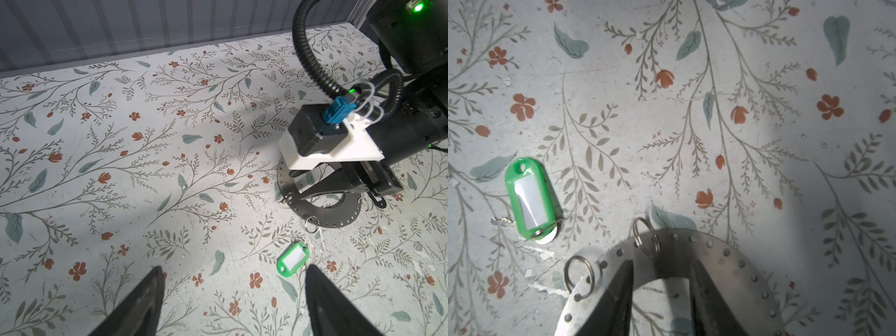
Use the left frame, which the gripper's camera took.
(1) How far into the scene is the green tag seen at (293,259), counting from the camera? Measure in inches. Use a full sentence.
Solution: The green tag seen at (293,259) has a depth from the camera of 9.5in.
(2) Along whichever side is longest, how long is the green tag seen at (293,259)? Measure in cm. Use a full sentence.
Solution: The longest visible dimension of the green tag seen at (293,259) is 5.0cm.
